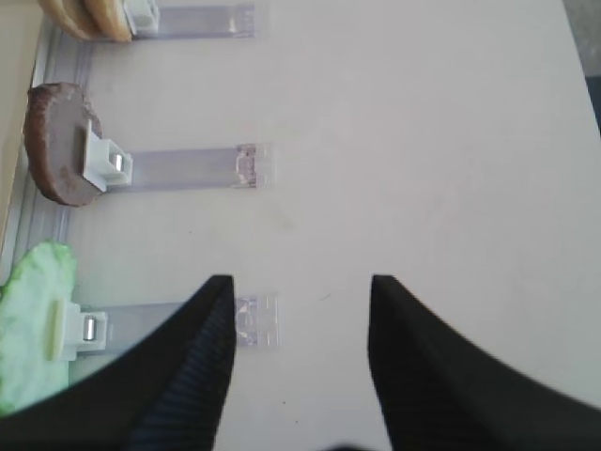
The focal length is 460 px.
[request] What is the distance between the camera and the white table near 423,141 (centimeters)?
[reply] 38.7
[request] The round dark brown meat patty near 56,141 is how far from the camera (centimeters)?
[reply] 30.1
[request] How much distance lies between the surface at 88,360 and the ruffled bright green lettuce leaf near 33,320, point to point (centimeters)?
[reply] 7.7
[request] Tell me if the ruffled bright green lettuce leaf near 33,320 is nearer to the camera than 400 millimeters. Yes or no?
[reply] Yes
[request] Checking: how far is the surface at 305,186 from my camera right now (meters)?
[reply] 0.374
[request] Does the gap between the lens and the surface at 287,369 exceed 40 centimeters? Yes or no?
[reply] No
